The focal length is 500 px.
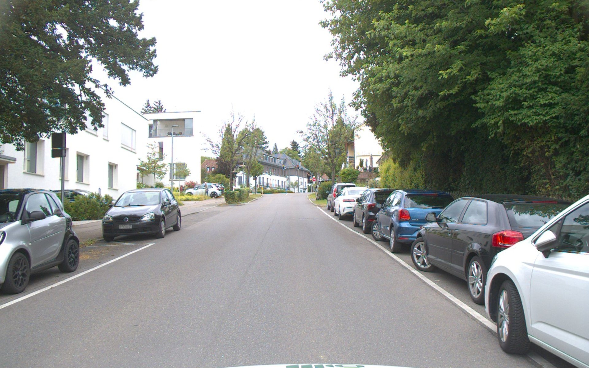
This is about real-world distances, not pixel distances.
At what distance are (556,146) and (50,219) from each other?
10.4 metres

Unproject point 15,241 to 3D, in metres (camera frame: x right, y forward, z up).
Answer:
(-4.25, 7.43, -0.86)

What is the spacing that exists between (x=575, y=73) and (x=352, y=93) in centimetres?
961

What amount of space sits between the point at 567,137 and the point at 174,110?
6502 centimetres

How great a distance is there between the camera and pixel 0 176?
19.3m

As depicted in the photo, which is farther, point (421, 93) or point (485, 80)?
point (421, 93)

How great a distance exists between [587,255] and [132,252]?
32.9 feet

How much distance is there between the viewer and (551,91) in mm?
10704

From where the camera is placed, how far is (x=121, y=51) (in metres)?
12.6

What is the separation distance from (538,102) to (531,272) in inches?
304

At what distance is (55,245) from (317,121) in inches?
1234

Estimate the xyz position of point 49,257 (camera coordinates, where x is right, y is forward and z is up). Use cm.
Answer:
(-427, 848, -125)

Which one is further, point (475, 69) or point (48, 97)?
point (475, 69)

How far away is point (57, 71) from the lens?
10.0m

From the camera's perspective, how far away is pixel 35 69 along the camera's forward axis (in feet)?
35.8

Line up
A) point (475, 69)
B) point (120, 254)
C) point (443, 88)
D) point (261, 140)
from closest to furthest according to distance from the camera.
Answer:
point (120, 254)
point (475, 69)
point (443, 88)
point (261, 140)

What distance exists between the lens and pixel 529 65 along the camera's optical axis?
36.7 ft

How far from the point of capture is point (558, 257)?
156 inches

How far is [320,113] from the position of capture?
4037 centimetres

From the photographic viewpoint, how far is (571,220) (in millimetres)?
3980

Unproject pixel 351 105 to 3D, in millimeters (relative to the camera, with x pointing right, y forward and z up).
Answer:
(2170, 20784, 3034)

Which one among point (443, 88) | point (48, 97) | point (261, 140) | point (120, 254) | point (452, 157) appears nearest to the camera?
point (48, 97)

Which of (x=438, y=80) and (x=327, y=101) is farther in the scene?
(x=327, y=101)
